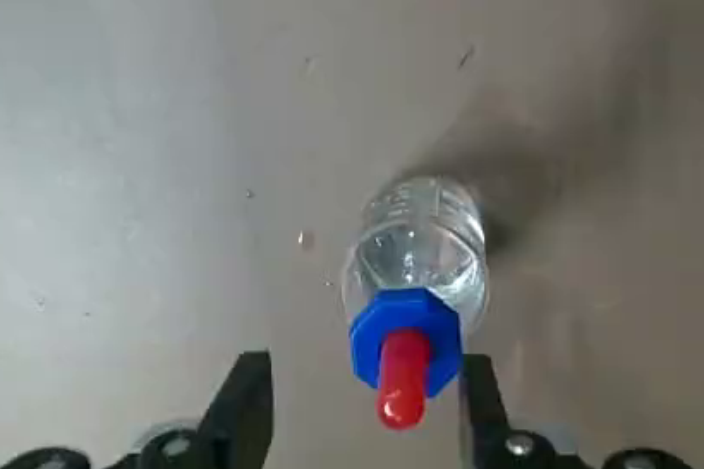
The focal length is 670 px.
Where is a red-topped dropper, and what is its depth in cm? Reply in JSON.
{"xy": [407, 353], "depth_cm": 19.2}
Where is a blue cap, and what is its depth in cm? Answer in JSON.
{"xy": [399, 310], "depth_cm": 20.3}
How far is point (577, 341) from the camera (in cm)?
31.8
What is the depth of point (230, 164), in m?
0.30
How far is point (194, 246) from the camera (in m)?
0.32
